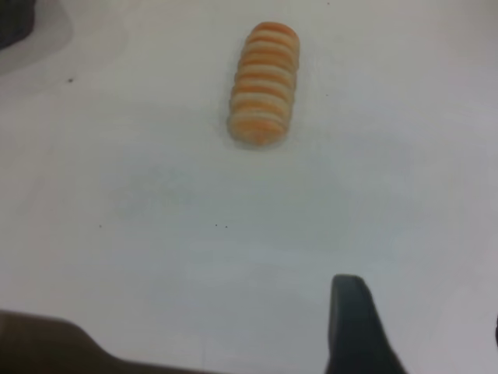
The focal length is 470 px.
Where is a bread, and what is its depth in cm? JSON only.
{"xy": [261, 101], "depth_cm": 45.3}
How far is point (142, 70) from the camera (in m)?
0.52
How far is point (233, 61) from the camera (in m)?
0.53
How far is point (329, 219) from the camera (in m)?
0.45
